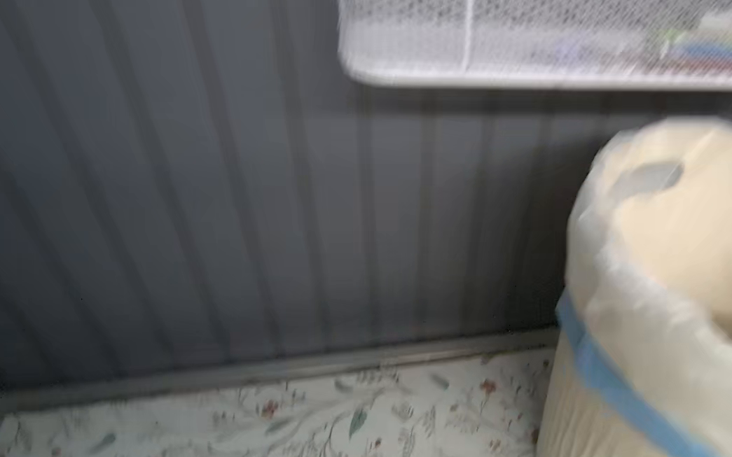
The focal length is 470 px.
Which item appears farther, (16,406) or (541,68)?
(16,406)

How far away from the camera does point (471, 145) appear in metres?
0.441

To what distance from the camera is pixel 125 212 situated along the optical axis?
0.470m

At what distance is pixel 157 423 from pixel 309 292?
190 mm

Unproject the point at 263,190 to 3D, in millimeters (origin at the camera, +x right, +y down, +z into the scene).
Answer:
(-87, -30, 462)

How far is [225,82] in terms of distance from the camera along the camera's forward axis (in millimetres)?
406

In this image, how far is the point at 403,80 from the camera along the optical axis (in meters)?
0.272

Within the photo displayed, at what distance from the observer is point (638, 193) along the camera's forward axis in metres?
0.358

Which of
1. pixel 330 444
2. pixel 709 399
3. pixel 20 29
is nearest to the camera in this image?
pixel 709 399

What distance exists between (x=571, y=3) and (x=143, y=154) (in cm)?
34.9

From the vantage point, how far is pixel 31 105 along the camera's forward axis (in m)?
0.415

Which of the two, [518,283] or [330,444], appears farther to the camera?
[518,283]

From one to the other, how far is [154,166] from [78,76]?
7.6 cm

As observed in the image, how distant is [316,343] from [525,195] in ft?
0.981

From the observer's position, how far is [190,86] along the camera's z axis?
1.339 ft

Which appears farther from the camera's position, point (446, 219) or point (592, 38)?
point (446, 219)

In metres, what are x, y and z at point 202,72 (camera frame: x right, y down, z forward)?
(-0.117, -0.108, 0.401)

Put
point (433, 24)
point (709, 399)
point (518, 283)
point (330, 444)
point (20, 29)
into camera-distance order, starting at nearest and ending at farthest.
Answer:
point (709, 399)
point (433, 24)
point (20, 29)
point (330, 444)
point (518, 283)

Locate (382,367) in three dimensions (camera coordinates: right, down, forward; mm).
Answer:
(23, 152, 548)

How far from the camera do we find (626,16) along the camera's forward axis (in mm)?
256

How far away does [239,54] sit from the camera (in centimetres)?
39.4

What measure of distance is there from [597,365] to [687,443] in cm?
6.1

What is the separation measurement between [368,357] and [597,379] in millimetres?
344
